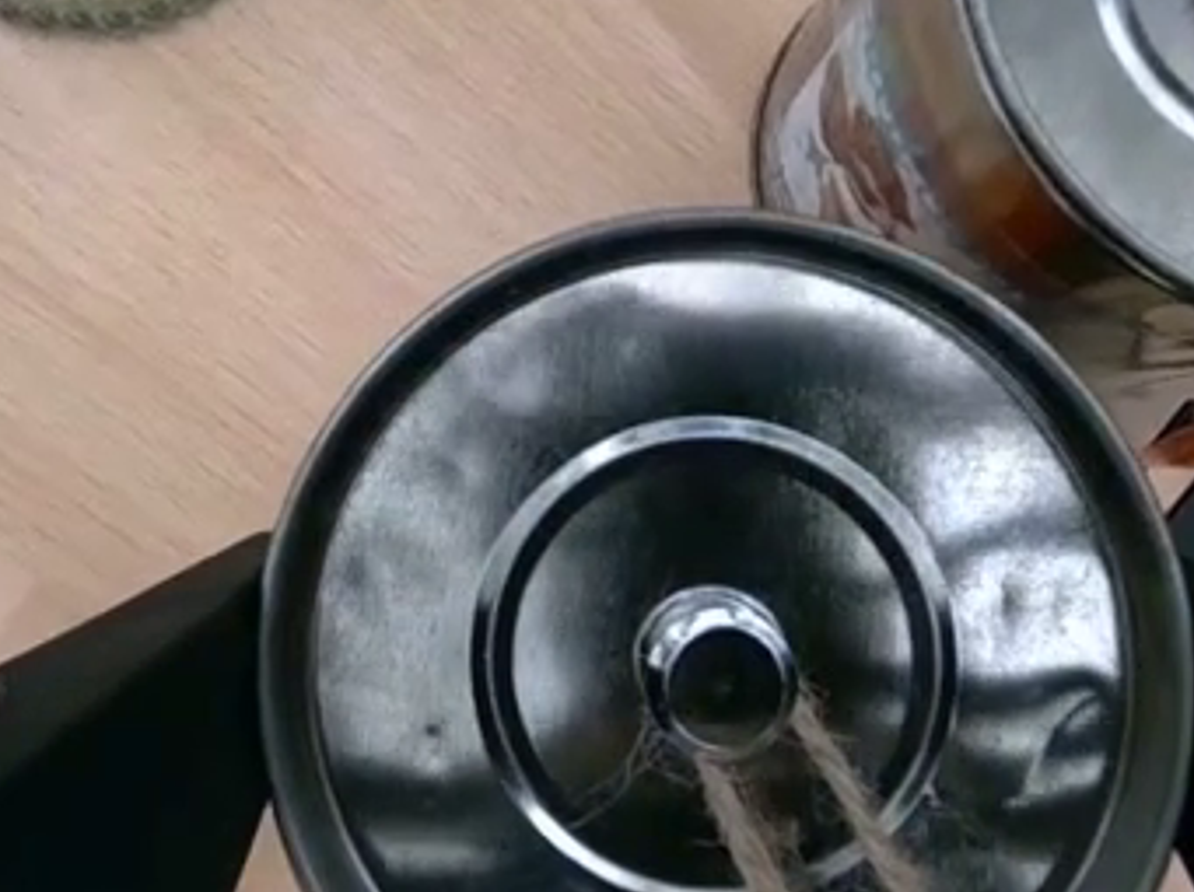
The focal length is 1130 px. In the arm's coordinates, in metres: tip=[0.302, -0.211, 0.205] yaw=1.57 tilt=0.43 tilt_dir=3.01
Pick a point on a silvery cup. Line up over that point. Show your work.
Silvery cup: pixel (712, 645)
Where the gripper would land: (708, 590)
Error right in the image ≈ -0.003 m
Error up in the image ≈ -0.003 m
Image right, in the arm's axes = (cos(yaw), sin(yaw)) = (cos(1.57), sin(1.57)) = (0.001, 1.000)
Image up, in the arm's axes = (-sin(yaw), cos(yaw)) = (-1.000, 0.001)
Move = error right · image right + error up · image up = -0.003 · (0.001, 1.000) + (-0.003) · (-1.000, 0.001) = (0.003, -0.003) m
New position = tip + move = (0.302, -0.211) + (0.003, -0.003) = (0.305, -0.214) m
Length of the move = √(0.003² + (-0.003)²) = 0.004 m
Lined up to begin with (within 0.02 m)? 0.004 < 0.02, so yes
